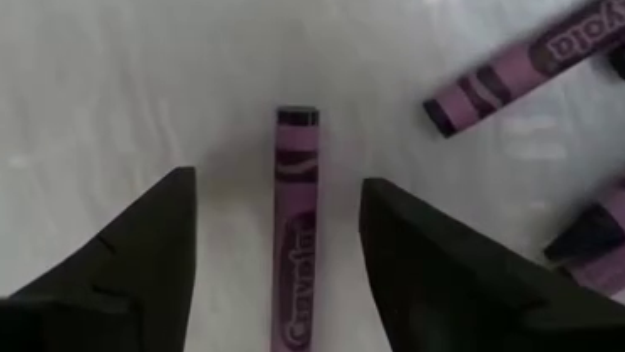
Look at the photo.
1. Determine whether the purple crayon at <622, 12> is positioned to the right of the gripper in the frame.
yes
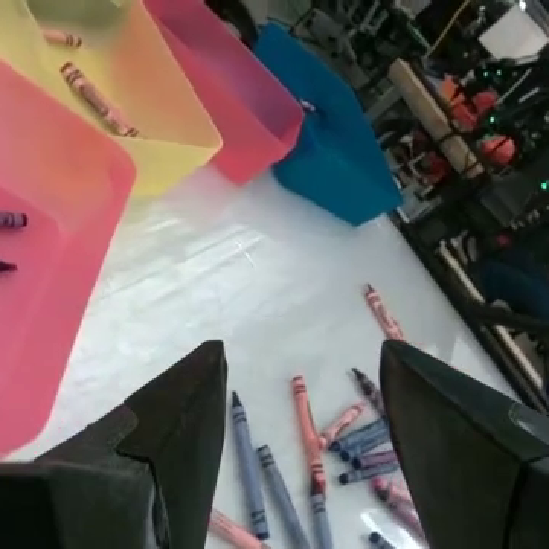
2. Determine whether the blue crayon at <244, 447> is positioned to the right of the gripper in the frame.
no
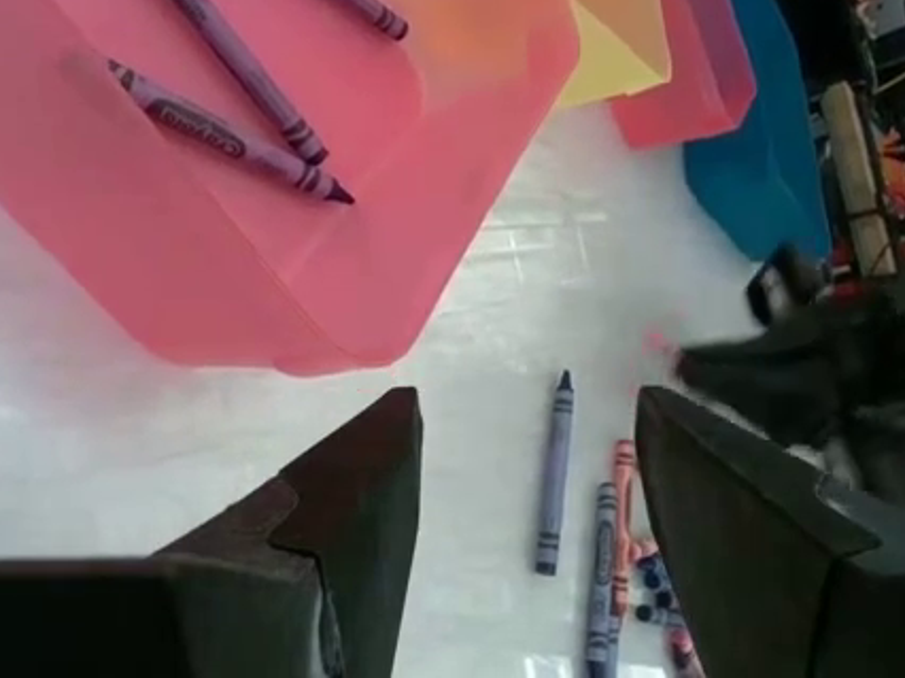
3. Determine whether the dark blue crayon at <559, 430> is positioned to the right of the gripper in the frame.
yes
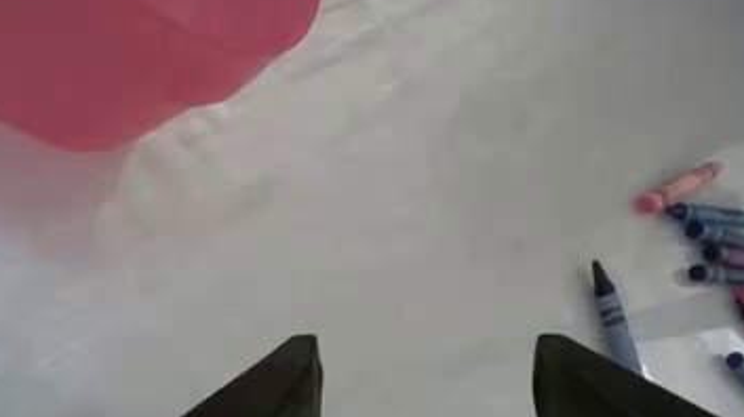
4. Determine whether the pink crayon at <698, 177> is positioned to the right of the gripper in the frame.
yes
